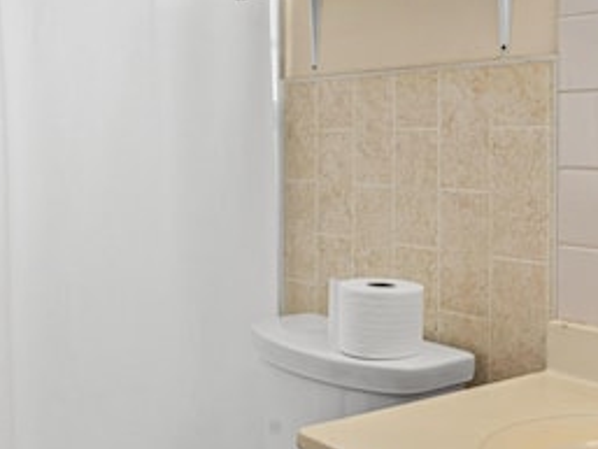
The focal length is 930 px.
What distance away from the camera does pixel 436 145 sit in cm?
150

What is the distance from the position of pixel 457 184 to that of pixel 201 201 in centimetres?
54

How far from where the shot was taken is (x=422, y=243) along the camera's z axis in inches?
60.4

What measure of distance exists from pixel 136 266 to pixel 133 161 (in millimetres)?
190

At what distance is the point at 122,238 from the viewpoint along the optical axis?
169 centimetres

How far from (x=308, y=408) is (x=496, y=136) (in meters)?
0.51

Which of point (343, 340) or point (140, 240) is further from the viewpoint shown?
point (140, 240)

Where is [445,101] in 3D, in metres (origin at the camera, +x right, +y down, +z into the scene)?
(0.24, -0.20, 1.47)

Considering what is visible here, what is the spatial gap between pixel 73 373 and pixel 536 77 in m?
0.94

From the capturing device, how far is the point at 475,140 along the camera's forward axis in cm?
142

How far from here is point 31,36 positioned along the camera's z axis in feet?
5.25

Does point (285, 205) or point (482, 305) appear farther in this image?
point (285, 205)

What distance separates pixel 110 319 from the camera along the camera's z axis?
1.69 metres

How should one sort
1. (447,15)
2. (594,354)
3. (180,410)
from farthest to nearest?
(180,410) → (447,15) → (594,354)

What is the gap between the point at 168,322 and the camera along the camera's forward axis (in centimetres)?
175

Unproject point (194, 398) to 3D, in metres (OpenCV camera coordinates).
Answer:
(-0.20, 0.33, 1.79)

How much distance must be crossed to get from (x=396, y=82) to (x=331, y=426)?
27.6 inches

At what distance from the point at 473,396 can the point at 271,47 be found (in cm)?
92

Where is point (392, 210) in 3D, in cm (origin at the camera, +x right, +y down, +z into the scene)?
(16, -2, 159)

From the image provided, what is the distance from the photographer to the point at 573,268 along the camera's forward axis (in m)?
1.28

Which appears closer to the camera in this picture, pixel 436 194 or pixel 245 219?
pixel 436 194

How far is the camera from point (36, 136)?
5.28 ft

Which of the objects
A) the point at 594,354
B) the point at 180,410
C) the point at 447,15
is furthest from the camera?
the point at 180,410
